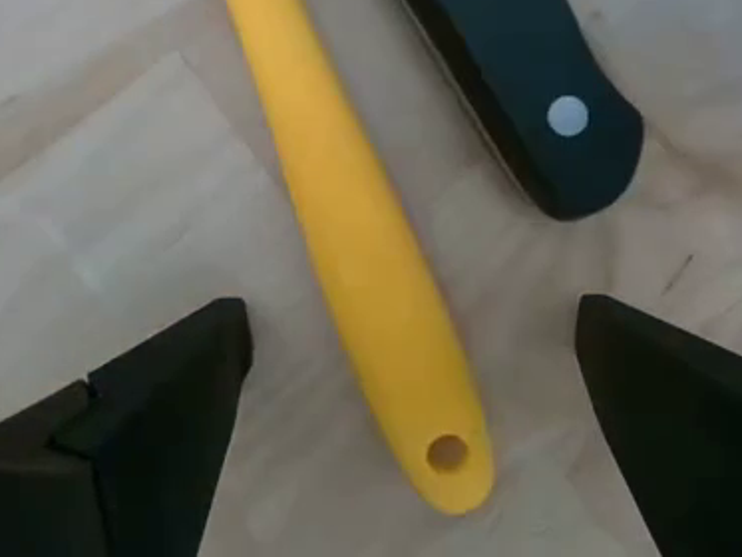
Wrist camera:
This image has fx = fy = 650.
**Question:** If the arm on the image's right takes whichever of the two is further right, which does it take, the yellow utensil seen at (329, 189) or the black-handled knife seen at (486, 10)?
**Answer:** the black-handled knife

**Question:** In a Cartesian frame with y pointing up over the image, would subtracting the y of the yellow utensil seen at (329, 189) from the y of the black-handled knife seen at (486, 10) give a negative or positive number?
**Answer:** positive

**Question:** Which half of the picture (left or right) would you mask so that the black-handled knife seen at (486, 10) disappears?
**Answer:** right

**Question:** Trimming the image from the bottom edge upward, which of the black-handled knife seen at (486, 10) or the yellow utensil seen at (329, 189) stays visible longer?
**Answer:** the black-handled knife

